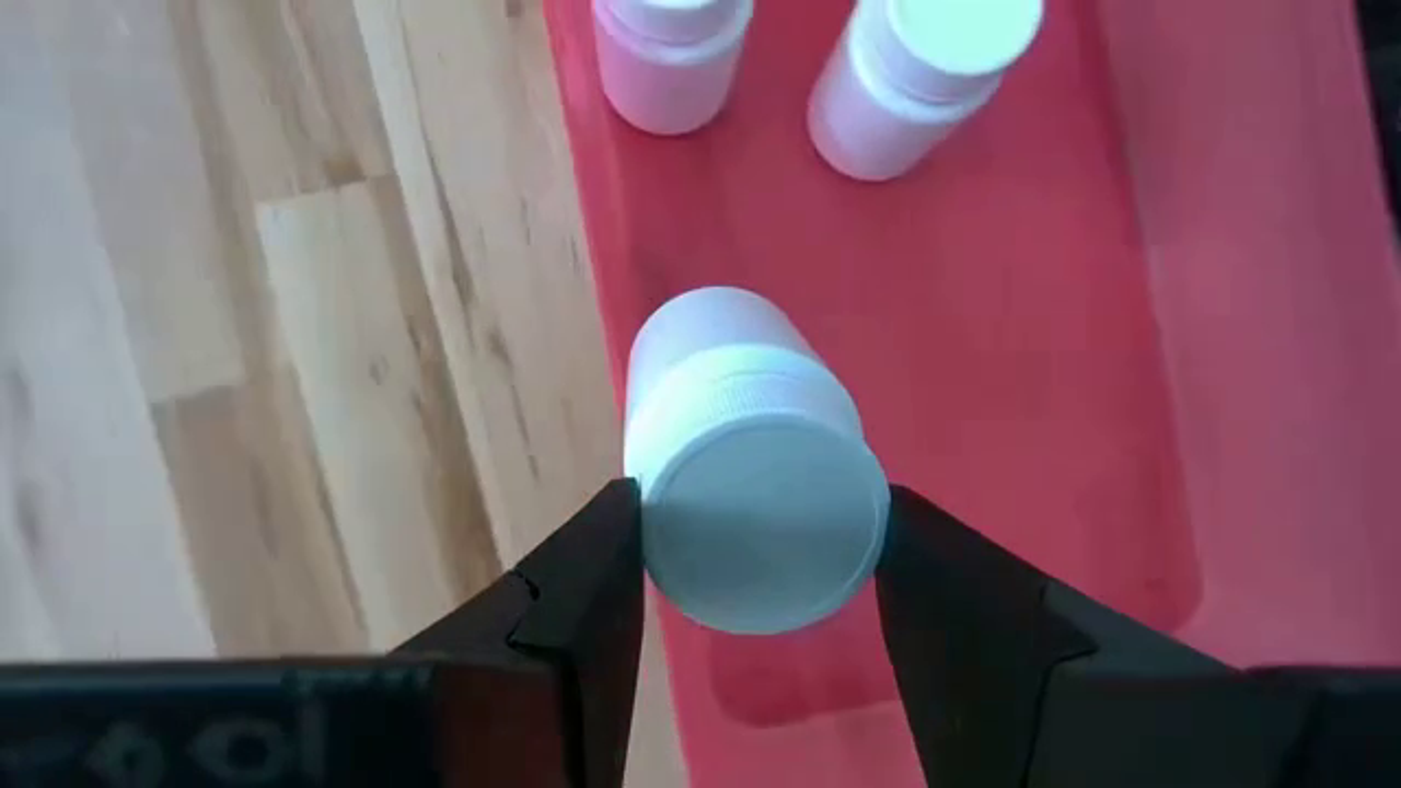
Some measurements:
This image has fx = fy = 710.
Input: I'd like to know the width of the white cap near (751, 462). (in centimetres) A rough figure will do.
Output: About 3 cm.
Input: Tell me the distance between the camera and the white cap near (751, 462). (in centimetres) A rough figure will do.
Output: About 9 cm.
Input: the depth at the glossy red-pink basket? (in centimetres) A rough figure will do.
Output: About 23 cm.
